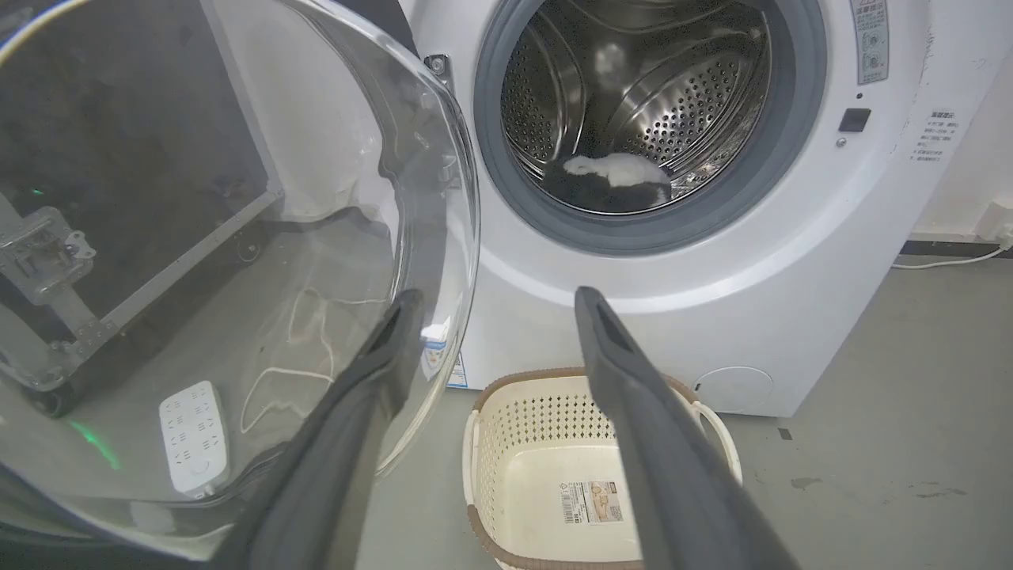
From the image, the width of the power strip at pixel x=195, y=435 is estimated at 0.104 metres.
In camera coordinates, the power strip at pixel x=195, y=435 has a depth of 0.644 metres.
